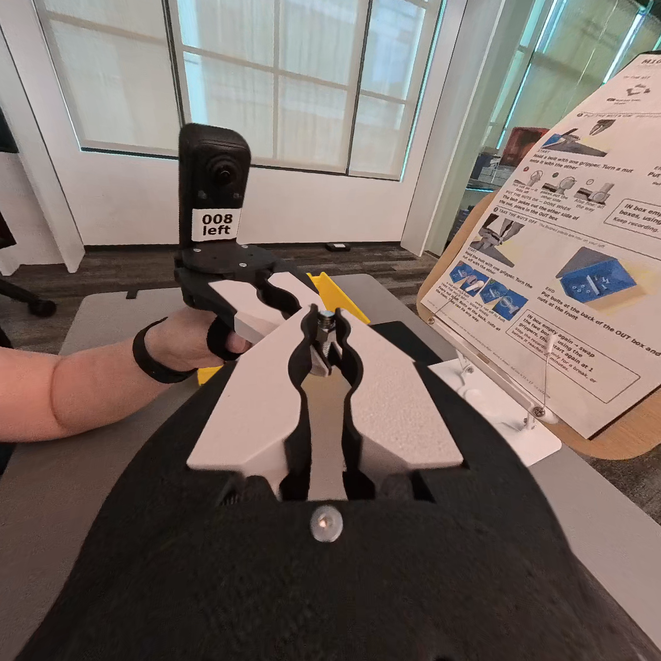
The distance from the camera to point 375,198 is 320 cm.
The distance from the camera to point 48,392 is 32 cm.
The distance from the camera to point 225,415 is 8 cm.
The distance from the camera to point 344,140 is 279 cm.
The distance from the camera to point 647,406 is 27 cm.
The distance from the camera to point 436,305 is 47 cm.
